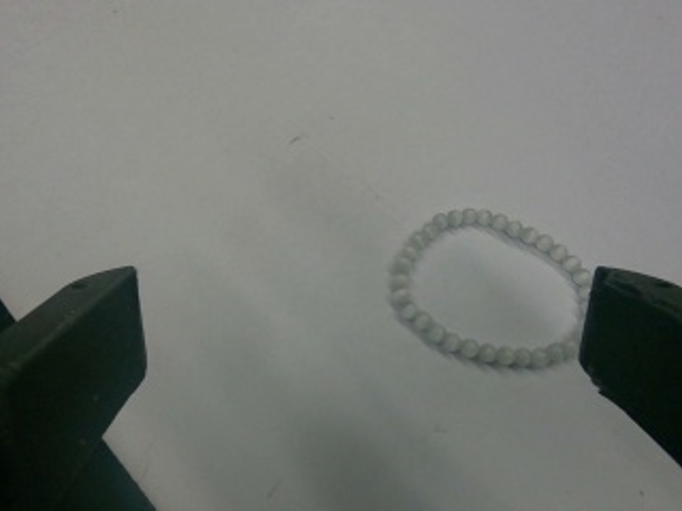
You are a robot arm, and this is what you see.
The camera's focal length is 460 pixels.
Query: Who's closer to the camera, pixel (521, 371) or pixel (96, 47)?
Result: pixel (521, 371)
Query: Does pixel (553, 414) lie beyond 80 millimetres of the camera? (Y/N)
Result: Y
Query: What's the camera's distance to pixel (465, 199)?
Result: 181 millimetres
